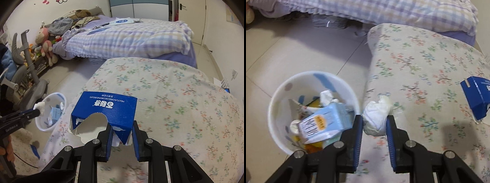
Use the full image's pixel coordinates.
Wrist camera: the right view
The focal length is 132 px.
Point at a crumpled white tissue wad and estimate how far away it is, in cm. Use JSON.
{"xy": [377, 118], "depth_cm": 11.4}
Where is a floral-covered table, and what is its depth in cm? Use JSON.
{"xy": [433, 72], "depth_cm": 30.9}
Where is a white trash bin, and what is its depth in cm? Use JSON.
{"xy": [277, 123], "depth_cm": 20.3}
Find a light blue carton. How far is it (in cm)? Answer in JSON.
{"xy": [324, 123], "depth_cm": 21.7}
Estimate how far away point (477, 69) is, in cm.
36.8
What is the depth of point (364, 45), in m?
0.818
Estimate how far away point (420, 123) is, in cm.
22.5
